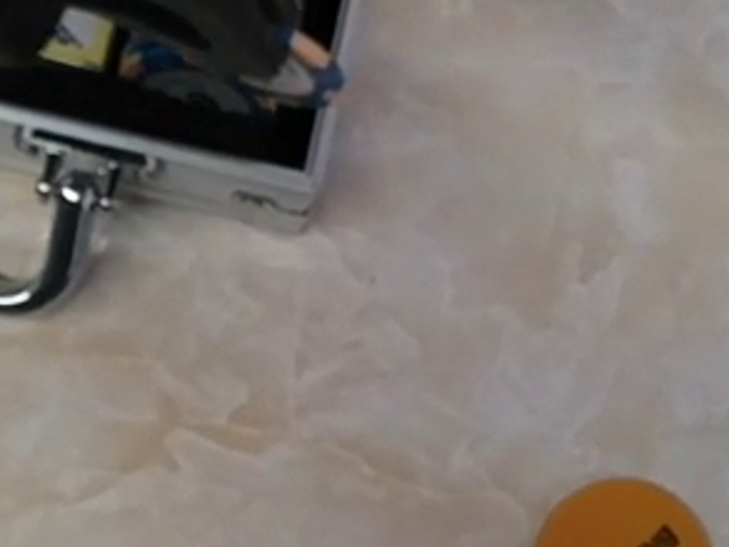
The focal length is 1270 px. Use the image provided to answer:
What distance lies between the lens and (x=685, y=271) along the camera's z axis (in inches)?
13.79

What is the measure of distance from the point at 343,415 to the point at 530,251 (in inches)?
2.75

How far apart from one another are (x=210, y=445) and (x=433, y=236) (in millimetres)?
82

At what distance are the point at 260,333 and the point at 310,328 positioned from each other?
13mm

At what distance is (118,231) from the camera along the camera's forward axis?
31.8cm

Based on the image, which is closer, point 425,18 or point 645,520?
point 645,520

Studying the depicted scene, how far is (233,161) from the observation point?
295 millimetres

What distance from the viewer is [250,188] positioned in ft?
0.989

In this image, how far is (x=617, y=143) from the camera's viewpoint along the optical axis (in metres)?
0.359

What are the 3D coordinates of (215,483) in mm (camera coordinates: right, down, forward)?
(-36, 51, 304)

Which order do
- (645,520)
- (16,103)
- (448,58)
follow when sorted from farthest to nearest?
(448,58)
(645,520)
(16,103)

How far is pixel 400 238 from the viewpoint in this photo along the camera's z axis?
0.335m

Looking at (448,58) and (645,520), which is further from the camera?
(448,58)

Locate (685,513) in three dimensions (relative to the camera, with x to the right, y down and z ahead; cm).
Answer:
(8.4, 6.2, 32.4)

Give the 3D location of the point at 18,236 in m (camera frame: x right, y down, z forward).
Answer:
(-0.086, -0.009, 0.311)

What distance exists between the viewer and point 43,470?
295 mm

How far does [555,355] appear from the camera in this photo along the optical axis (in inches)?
13.12

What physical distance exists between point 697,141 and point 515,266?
0.238 feet

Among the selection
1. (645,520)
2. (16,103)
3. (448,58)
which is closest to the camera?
(16,103)

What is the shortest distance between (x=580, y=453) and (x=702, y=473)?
0.035m

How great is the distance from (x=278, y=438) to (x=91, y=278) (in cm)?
6.1

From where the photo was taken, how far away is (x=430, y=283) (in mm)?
332

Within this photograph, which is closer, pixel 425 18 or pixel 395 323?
pixel 395 323
